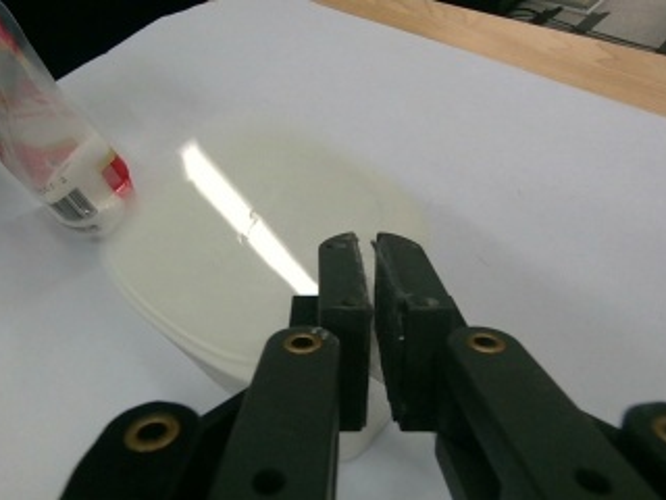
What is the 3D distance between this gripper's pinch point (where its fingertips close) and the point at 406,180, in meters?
0.193

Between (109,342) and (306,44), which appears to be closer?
(109,342)

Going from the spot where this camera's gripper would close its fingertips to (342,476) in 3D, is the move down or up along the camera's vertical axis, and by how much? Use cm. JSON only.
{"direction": "down", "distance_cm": 9.3}

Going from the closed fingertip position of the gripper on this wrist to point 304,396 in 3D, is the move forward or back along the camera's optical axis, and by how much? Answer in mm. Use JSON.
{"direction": "back", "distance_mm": 52}

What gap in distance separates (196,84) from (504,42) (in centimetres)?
27.9

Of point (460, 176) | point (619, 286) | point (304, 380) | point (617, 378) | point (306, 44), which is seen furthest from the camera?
point (306, 44)

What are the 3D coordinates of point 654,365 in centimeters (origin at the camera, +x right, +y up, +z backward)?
(14.1, -5.1, -19.7)

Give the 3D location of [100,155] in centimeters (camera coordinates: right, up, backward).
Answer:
(-14.1, 5.8, -27.3)

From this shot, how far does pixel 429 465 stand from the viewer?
0.193m

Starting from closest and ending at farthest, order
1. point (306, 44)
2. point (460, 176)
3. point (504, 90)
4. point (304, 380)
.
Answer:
point (304, 380) → point (460, 176) → point (504, 90) → point (306, 44)

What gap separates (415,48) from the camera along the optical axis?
1.249ft

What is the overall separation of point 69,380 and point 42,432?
0.096ft

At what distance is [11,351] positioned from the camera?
0.923ft

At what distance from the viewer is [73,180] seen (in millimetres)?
269

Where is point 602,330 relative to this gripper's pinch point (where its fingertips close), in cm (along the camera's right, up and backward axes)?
(11.8, -3.1, -9.8)

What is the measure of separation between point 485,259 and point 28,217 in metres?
0.346

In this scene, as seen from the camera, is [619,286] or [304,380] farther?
[619,286]

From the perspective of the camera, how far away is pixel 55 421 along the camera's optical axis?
0.805 feet

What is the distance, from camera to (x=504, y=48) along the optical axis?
0.385 metres

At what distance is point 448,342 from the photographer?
7.3cm

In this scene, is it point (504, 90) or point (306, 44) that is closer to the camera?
point (504, 90)

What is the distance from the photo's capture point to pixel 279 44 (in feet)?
1.420

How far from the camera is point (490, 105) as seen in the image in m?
0.320

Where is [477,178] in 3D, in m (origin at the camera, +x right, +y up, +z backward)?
(0.090, 0.045, -0.283)

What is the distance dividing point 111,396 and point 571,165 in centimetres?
29.7

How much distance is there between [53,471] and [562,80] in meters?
0.419

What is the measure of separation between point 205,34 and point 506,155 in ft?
1.168
